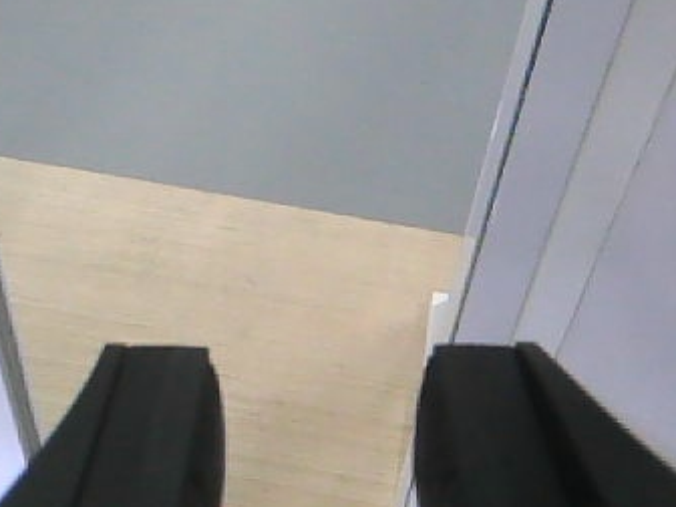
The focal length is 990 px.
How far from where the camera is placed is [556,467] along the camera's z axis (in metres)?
0.09

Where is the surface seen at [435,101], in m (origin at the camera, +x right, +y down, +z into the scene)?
(0.162, -0.250, 1.626)

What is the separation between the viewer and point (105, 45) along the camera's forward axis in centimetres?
163.6

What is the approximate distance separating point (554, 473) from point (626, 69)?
1.242ft

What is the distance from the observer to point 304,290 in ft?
4.40

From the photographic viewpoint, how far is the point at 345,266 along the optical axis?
137.2 cm

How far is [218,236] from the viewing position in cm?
138.4

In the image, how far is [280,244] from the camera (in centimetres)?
138.7

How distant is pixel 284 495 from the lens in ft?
3.80

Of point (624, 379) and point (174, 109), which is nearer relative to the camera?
point (624, 379)

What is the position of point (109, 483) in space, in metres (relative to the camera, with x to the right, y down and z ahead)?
(-0.020, 0.020, 0.089)

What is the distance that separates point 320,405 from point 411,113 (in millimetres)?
567

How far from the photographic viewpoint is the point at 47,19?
166.5 cm

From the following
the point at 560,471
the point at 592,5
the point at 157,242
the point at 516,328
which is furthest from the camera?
the point at 157,242

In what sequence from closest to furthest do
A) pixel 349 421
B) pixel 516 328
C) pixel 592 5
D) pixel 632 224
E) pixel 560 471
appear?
1. pixel 560 471
2. pixel 592 5
3. pixel 632 224
4. pixel 516 328
5. pixel 349 421

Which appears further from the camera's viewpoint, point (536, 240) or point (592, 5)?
point (536, 240)

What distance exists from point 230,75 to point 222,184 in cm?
24.6

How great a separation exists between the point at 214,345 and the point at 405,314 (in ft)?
0.82

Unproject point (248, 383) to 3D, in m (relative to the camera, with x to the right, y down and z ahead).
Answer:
(-0.108, 0.157, 1.242)

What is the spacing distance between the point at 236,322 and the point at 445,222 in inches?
14.29

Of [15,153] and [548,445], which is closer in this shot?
[548,445]

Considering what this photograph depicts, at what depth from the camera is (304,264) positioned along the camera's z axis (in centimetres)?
136.7

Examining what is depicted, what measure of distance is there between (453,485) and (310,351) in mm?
1192
